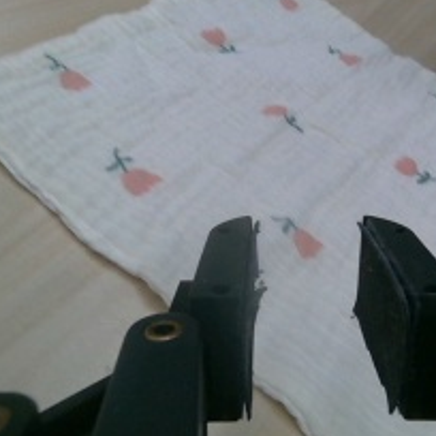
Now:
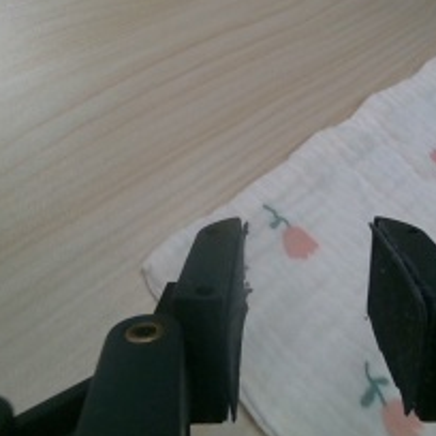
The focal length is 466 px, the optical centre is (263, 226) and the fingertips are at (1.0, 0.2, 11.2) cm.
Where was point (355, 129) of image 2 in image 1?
[140, 16]
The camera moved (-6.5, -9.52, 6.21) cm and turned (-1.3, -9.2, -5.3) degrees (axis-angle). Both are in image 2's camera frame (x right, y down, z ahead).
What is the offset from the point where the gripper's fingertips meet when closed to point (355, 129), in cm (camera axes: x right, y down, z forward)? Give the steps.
Same point in image 1: (140, 16)
Lens distortion: small
With the camera's turn undone = (140, 16) rotated by (1.3, 9.2, 5.3) degrees = (236, 2)
Disparity in y = 2 − 129 = -127 px
Pixels from centre = 2 − 226 = -224 px
Depth = (focal length × move down − pixels from centre × move ahead) / disparity = (466 × (-9.52) − (-224) × 6.21) / (-127) = (-4436.32 − (-1391.04)) / (-127) = -3045.28 / (-127) = 24.0 cm
Right of the camera = (x − centre x) × depth / focal length = (355 − 263) × 24.0 / 466 = 4.7 cm
Down from the camera = (y − centre y) × depth / focal length = (129 − 226) × 24.0 / 466 = -5.0 cm
Offset = (right, down, depth) − fingertips = (4.7, -5.0, 24.0) − (1.0, 0.2, 11.2) = (3.7, -5.2, 12.8) cm
Between the fingers? no
